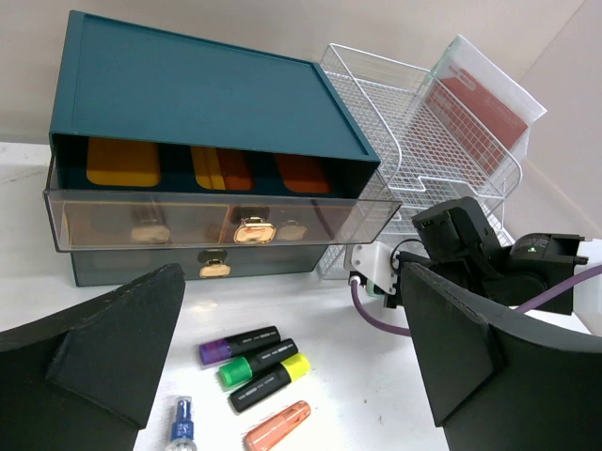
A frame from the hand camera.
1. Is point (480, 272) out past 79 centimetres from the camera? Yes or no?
no
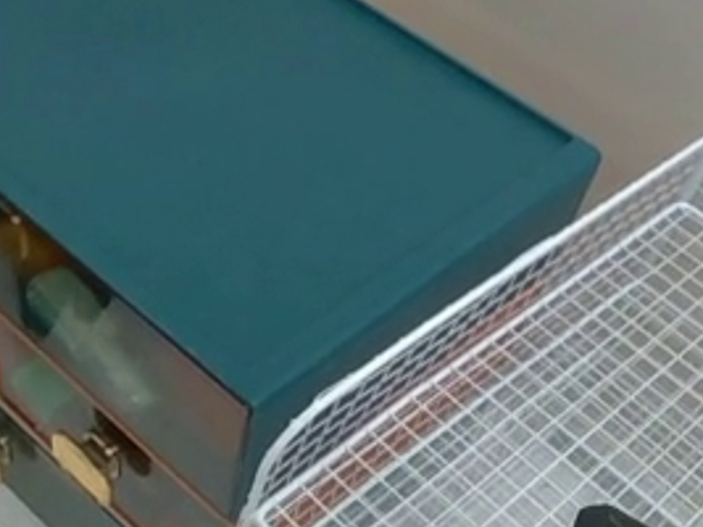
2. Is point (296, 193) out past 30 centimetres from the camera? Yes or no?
yes
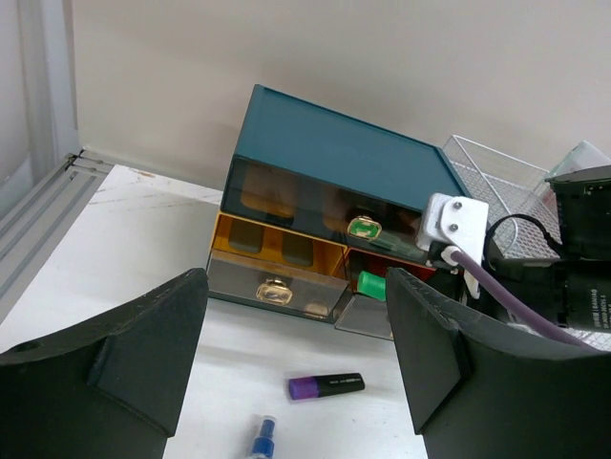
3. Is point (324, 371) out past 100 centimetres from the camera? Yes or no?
no
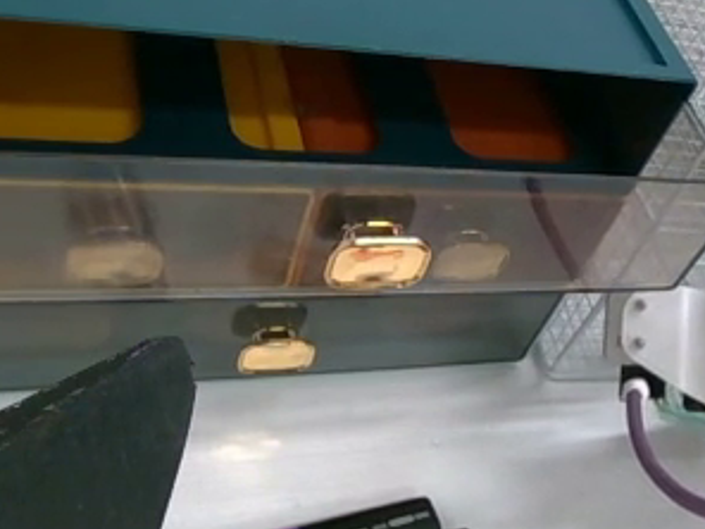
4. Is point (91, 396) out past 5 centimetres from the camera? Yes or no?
yes
